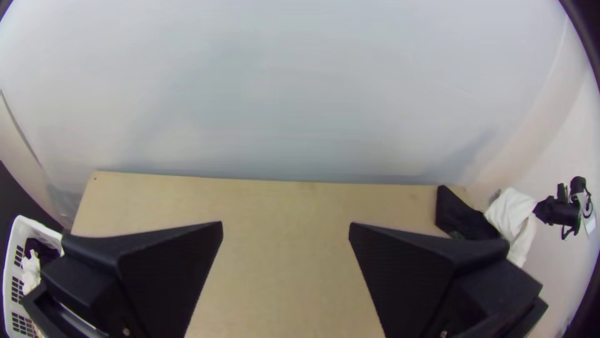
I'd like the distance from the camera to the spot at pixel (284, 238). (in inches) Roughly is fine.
16 inches
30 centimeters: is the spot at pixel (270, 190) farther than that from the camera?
yes
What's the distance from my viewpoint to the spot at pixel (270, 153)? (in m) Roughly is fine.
0.49 meters
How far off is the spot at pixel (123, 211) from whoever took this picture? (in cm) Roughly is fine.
39 centimeters
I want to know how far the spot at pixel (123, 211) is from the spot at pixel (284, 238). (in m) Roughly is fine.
0.37 meters
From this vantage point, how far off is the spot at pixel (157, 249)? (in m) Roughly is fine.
0.05 meters
